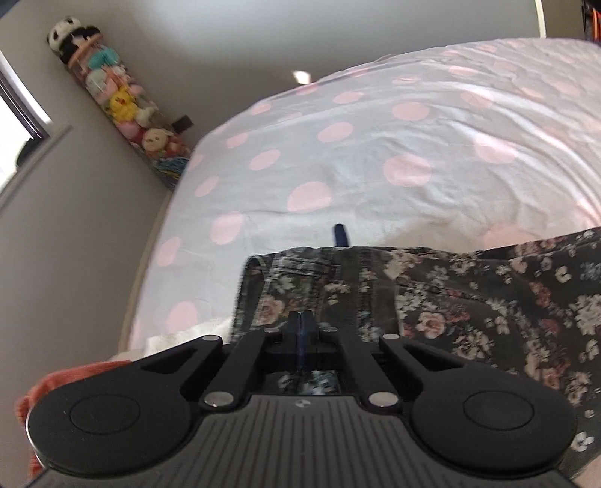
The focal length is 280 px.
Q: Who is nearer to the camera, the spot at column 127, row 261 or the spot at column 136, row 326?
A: That's the spot at column 136, row 326.
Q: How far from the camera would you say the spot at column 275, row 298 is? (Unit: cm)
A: Around 18.7 centimetres.
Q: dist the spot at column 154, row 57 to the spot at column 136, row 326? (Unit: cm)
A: That's roughly 155.0 centimetres.
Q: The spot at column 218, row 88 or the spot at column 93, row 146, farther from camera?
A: It's the spot at column 218, row 88.
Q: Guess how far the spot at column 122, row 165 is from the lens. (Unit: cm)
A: Approximately 133.0 centimetres.
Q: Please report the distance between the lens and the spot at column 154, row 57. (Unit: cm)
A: It's roughly 116.2 centimetres from the lens.
